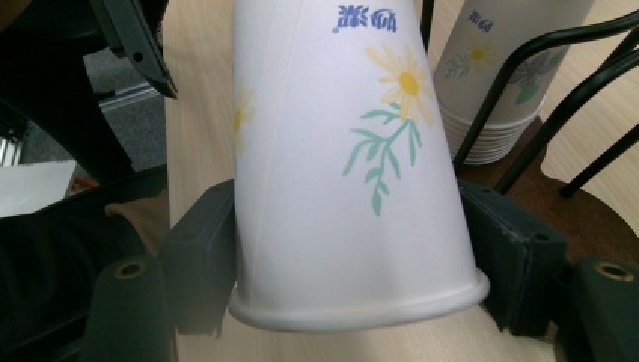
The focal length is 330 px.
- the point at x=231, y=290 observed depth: 0.07 m
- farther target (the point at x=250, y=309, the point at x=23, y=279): The point at x=23, y=279
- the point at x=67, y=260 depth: 0.29 m
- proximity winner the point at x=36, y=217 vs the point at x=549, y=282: The point at x=549, y=282
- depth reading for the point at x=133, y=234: 0.34 m
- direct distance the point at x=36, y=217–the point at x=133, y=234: 0.10 m
